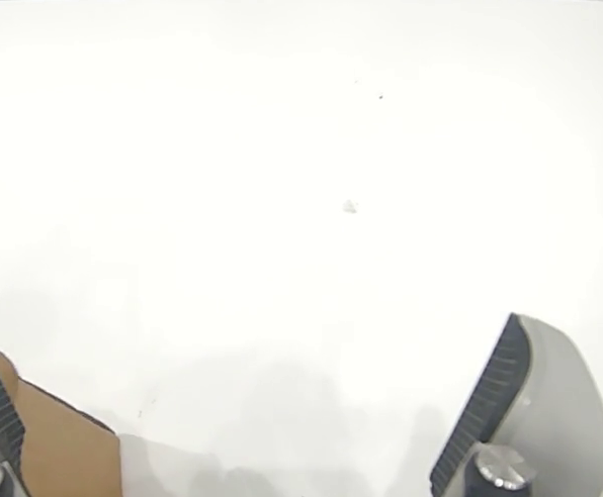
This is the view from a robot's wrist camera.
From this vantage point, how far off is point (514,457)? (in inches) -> Depth: 3.1 in.
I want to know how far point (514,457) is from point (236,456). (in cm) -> I'd say 13.0 cm.
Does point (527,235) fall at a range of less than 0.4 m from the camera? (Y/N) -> Y.
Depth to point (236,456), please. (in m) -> 0.183 m or so.
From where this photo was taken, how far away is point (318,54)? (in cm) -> Somewhere near 33.4 cm.
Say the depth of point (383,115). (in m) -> Its depth is about 0.292 m.
